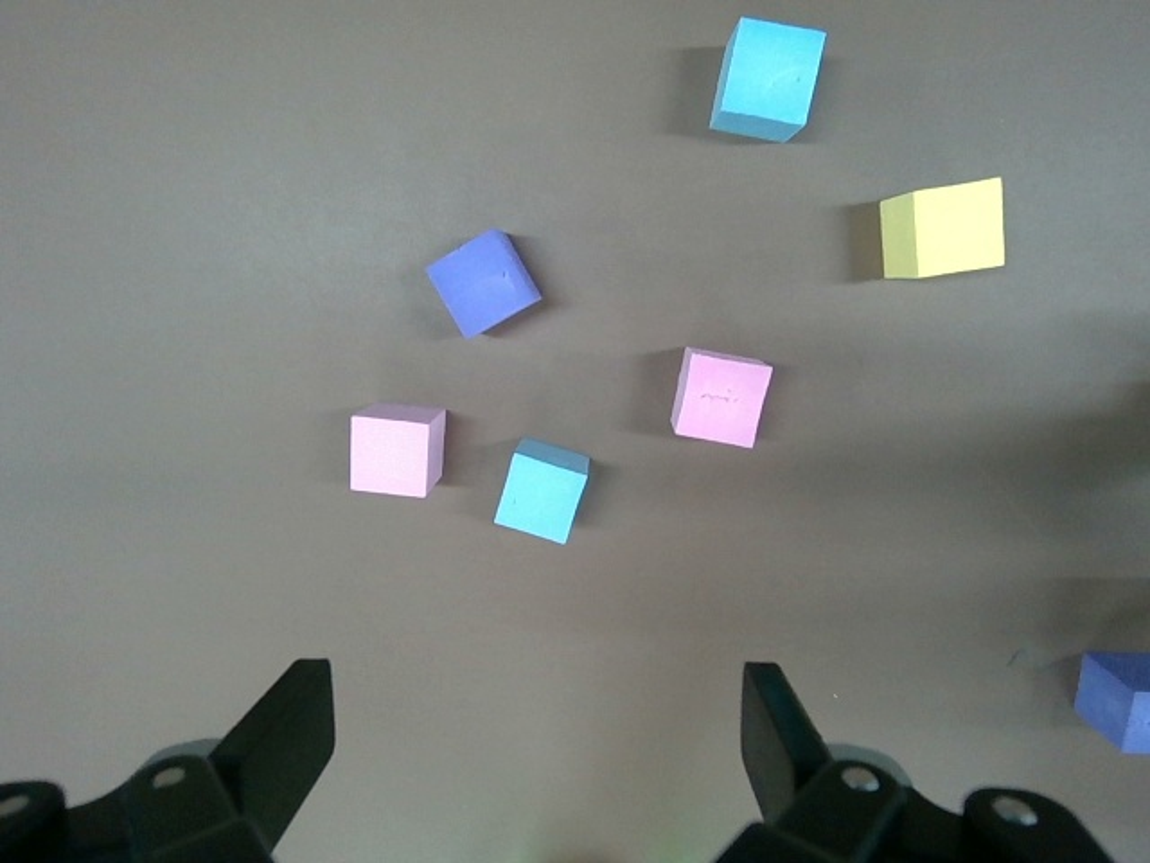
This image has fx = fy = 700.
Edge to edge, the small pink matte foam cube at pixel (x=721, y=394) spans 6.5 centimeters.
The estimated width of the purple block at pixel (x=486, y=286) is 6.2 centimeters.
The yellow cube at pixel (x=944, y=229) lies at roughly 48.7 centimeters from the camera.
